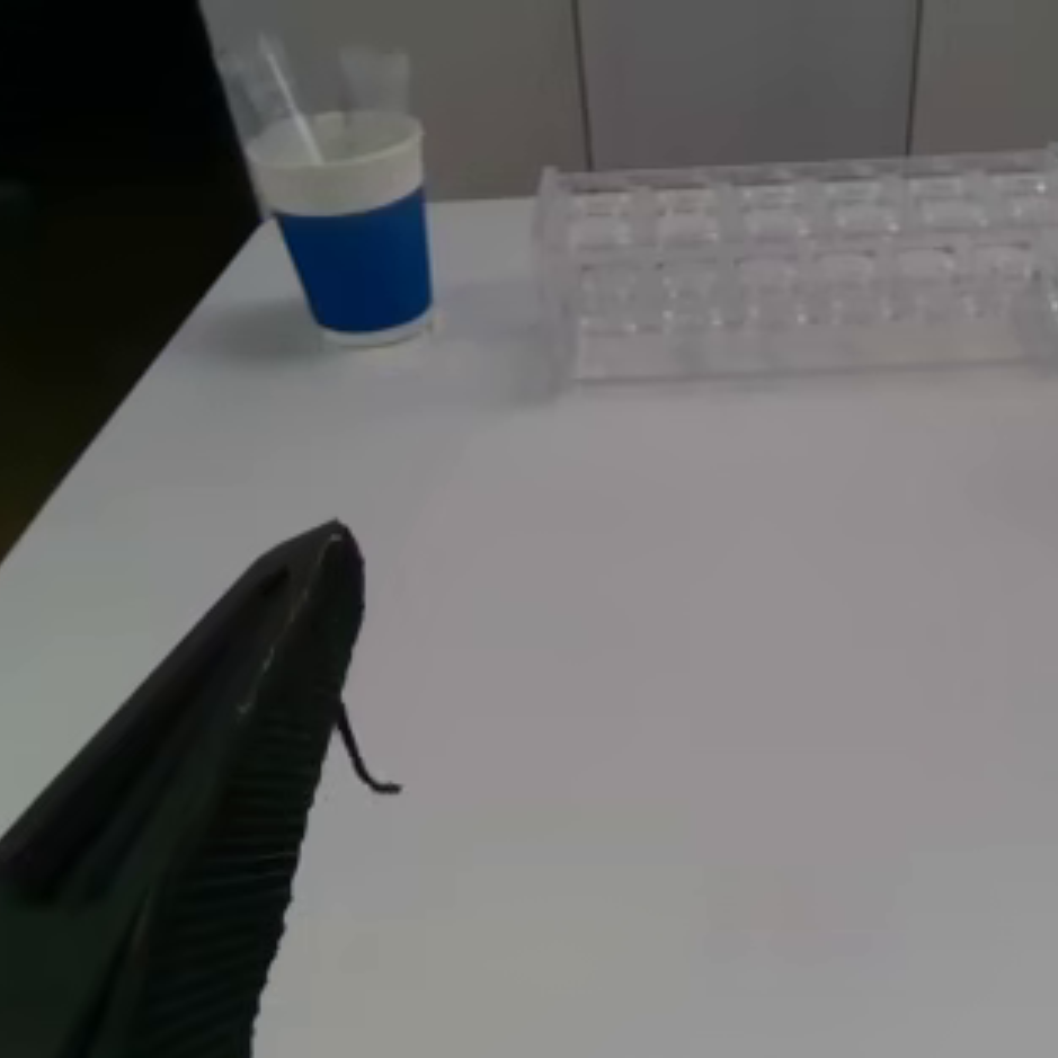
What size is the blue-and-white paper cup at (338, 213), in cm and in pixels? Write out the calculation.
Actual size ≈ 10.5 cm
Endpoints: (332, 112), (347, 342)
Apparent size = √((347 − 332)² + (342 − 112)²) = 230 px
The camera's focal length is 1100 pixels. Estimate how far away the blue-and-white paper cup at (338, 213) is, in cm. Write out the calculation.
Depth = focal length × actual size / apparent size = 1100 × 10.5 / 230 = 50.2 cm
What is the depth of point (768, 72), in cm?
128.7
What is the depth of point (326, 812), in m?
0.32
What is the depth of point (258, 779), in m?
0.09
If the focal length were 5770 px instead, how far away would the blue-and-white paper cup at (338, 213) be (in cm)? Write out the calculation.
Depth = focal length × actual size / apparent size = 5770 × 10.5 / 230 = 263.4 cm
